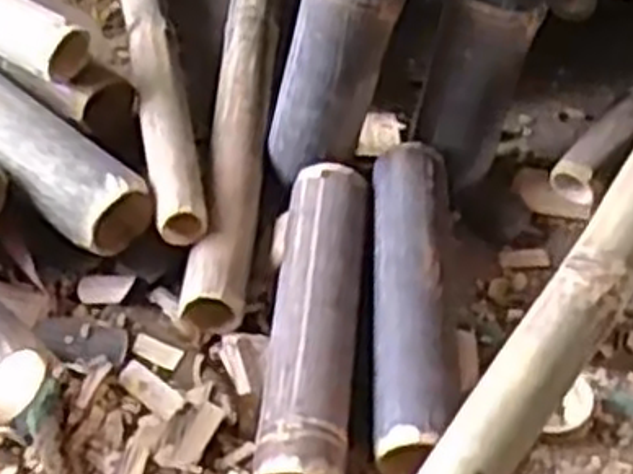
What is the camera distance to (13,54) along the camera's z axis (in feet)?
2.733

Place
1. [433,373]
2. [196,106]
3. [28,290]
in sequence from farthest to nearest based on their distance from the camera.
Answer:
[196,106] > [28,290] > [433,373]

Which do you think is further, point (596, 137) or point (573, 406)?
point (596, 137)

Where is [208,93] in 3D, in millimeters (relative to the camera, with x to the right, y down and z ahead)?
(-97, -127, 945)

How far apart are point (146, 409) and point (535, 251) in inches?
13.10

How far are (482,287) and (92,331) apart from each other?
0.298m

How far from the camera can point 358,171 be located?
844 mm

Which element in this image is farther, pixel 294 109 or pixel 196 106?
pixel 196 106

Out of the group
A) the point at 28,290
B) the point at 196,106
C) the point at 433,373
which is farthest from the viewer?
the point at 196,106

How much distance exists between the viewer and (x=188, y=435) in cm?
73.1

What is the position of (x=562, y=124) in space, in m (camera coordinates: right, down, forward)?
(0.211, -0.097, 0.940)

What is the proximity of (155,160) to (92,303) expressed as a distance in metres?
0.120

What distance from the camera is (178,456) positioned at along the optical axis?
72.0 centimetres

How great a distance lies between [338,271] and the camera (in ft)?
2.508

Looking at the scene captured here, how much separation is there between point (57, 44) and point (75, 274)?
0.181 m

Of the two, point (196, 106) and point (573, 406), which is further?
point (196, 106)

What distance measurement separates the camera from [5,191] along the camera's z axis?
810 millimetres

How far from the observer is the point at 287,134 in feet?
2.735

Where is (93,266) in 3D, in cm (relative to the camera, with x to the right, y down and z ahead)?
(-17.2, 2.3, 81.6)

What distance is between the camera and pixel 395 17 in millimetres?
765

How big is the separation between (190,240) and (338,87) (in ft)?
0.518

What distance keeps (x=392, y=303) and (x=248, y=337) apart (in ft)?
0.354

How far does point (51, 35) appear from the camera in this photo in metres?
0.820
